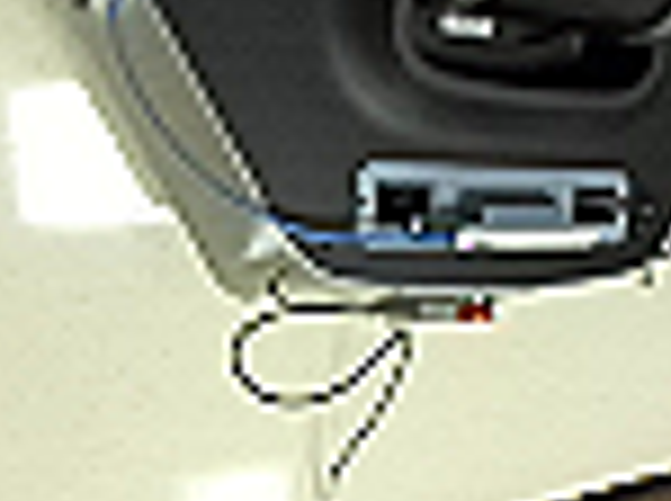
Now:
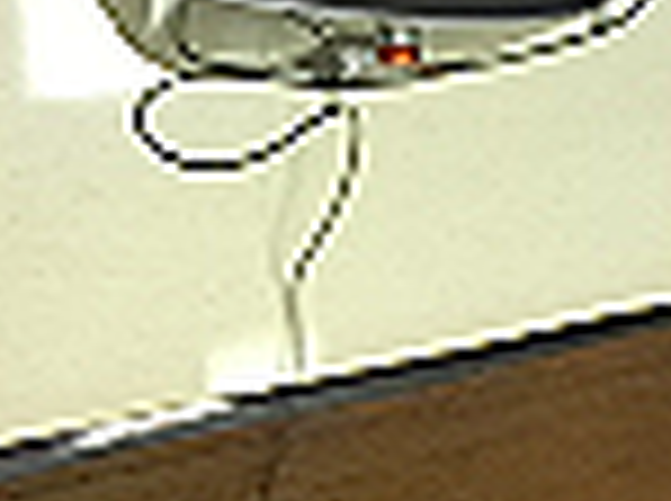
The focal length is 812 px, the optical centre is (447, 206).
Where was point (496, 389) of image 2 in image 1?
out of view
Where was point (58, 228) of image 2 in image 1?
[117, 427]
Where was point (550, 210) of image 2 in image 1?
[564, 389]
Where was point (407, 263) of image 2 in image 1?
[433, 446]
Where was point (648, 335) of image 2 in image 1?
out of view
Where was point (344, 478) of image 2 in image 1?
out of view
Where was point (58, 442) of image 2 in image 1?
out of view
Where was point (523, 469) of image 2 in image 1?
out of view
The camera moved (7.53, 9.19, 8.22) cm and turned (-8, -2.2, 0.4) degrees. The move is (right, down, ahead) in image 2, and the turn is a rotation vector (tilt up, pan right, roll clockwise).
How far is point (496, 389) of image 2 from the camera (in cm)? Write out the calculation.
In image 1: out of view, so can't triangulate
Estimated depth ~ 113.4 cm
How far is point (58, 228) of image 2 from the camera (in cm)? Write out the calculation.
In image 1: (117, 427)
Lens distortion: small
Without the rotation = (117, 427) rotated by (8, 2.2, -0.4) degrees = (162, 309)
Disparity in x = 162 - 58 = 104 px
Pixels from centre = 162 - 447 = -285 px
Depth = (focal length * move right - pixels from centre * move ahead) / disparity = (812 * 7.53 - (-285) * 8.22) / 104 = (6114.36 - (-2342.7)) / 104 = 8457.06 / 104 = 81.3 cm
